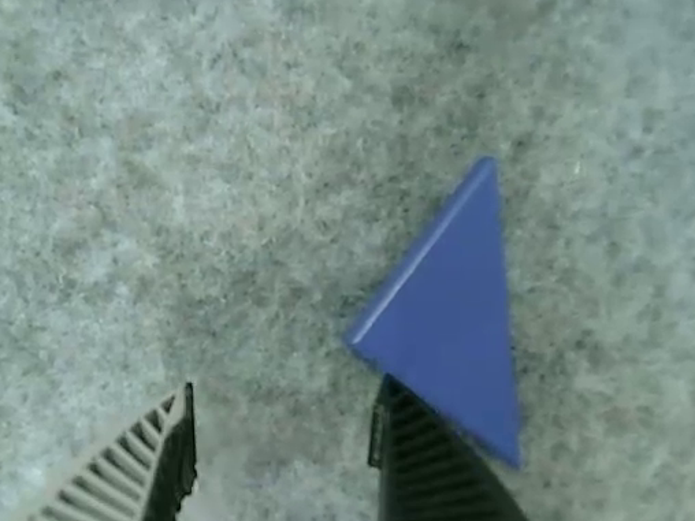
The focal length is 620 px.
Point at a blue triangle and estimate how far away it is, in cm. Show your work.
Pixel: (434, 326)
Edges: (353, 325), (508, 311)
Size in pixels = √((508 − 353)² + (325 − 311)²) = 156 px
Real size ≈ 3.3 cm
Depth = focal length × real size ÷ size in pixels = 620 × 3.3 ÷ 156 = 13.1 cm
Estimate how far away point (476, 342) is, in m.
0.132
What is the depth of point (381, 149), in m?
0.134
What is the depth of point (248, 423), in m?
0.138
